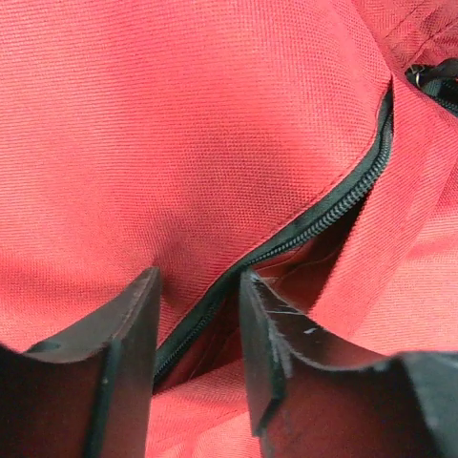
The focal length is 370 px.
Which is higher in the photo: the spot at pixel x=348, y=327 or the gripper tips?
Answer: the gripper tips
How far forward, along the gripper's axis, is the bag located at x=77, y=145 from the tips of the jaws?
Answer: 0.8 in
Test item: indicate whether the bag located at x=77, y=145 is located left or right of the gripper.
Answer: left
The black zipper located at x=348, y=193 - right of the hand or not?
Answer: yes
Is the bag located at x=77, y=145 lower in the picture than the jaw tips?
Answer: no
